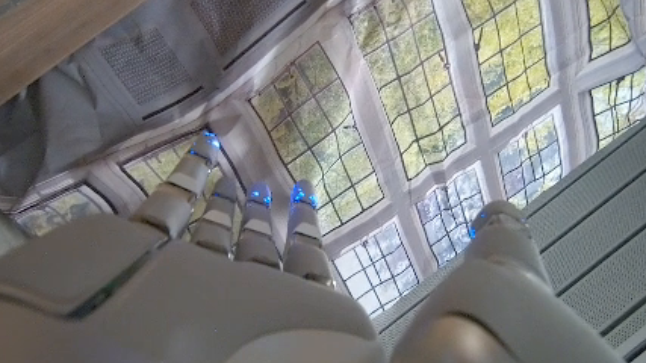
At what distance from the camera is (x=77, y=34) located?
19.21 inches

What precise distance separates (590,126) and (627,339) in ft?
2.613

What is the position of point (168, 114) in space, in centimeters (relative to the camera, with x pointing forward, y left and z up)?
(61.2, 29.2, 11.7)

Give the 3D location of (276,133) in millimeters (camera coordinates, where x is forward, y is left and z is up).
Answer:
(628, 90, 83)

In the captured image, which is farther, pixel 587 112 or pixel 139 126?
pixel 587 112

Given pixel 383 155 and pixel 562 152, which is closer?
pixel 383 155

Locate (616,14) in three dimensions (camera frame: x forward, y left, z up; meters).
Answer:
(0.825, -0.663, 0.352)

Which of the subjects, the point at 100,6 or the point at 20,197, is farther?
the point at 20,197

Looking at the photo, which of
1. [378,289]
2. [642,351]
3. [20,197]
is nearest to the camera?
[20,197]

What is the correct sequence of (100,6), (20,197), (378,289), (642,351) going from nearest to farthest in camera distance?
(100,6), (20,197), (378,289), (642,351)

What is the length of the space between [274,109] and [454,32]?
1.232 feet

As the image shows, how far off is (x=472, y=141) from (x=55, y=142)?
829 millimetres

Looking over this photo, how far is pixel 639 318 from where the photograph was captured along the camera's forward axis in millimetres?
1262

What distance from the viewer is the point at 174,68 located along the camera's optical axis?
0.604 m

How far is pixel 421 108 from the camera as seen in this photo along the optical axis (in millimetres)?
702

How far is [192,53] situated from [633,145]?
2193mm

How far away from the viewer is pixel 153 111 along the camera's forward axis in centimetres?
60.6

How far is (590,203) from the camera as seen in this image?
5.631ft

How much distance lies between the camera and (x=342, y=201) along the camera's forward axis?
71.8 cm

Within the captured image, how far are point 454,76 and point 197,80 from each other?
1.674ft

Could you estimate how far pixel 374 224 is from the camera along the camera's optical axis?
2.512 feet

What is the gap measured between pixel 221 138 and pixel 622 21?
37.12 inches

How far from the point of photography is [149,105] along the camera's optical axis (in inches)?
23.67
